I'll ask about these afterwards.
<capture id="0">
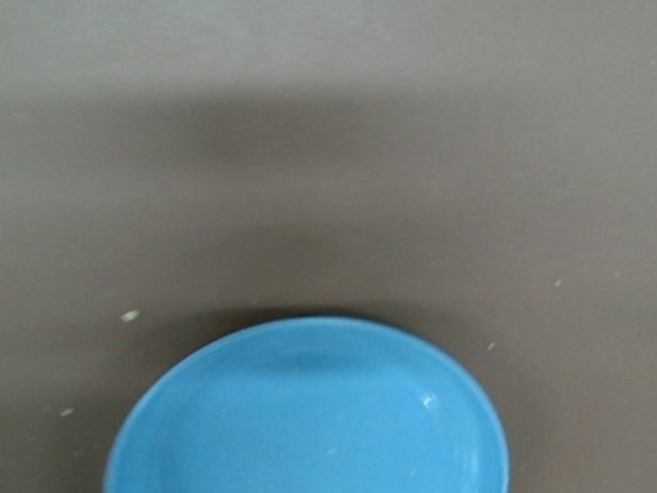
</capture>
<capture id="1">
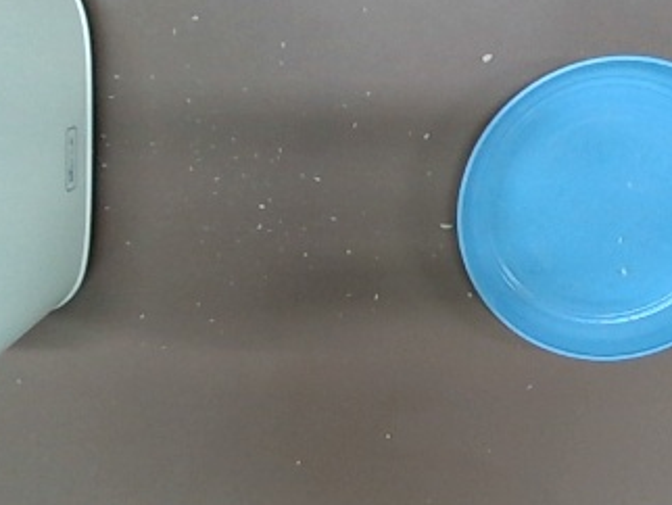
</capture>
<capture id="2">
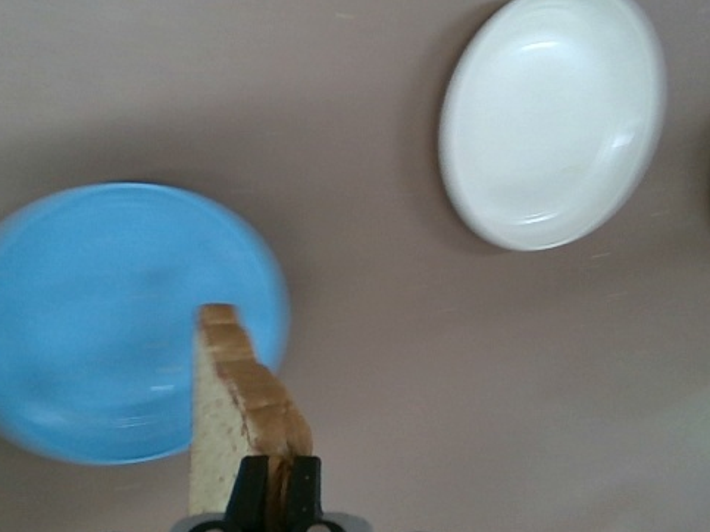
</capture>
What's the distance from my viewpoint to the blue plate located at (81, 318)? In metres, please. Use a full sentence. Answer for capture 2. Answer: The blue plate located at (81, 318) is at a depth of 0.366 m.
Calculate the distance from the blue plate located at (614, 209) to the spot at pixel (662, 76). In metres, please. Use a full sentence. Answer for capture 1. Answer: The blue plate located at (614, 209) and the spot at pixel (662, 76) are 0.090 m apart.
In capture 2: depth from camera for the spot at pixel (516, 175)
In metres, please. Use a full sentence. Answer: The distance between the camera and the spot at pixel (516, 175) comes out to 0.471 m.
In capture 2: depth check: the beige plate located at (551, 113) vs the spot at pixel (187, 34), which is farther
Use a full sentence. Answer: Of the beige plate located at (551, 113) and the spot at pixel (187, 34), the one with the larger depth is the beige plate located at (551, 113).
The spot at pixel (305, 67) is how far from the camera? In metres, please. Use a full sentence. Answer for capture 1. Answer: The image puts the spot at pixel (305, 67) at a depth of 0.504 m.
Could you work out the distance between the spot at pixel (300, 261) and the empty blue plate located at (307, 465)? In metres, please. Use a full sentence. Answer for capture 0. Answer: Measured point to point, the spot at pixel (300, 261) and the empty blue plate located at (307, 465) are 0.110 m apart.
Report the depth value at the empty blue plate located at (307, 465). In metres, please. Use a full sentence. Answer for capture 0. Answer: From where the picture was taken, the empty blue plate located at (307, 465) is about 0.335 m away.
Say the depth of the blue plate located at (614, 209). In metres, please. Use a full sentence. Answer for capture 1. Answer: The distance from the camera to the blue plate located at (614, 209) is 0.505 m.
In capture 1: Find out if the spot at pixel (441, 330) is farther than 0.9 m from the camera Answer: no
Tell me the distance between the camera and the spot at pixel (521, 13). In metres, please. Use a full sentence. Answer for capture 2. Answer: Judging by eye, the spot at pixel (521, 13) is 0.418 m from the camera.
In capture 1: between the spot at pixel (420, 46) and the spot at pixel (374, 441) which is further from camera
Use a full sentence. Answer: In terms of distance to the camera, between the spot at pixel (420, 46) and the spot at pixel (374, 441) the larger belongs to the spot at pixel (374, 441).
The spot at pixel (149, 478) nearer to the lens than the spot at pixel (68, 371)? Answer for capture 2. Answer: no
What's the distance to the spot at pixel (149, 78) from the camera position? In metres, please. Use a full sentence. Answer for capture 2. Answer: Looking through the camera, the spot at pixel (149, 78) is about 0.345 m away.
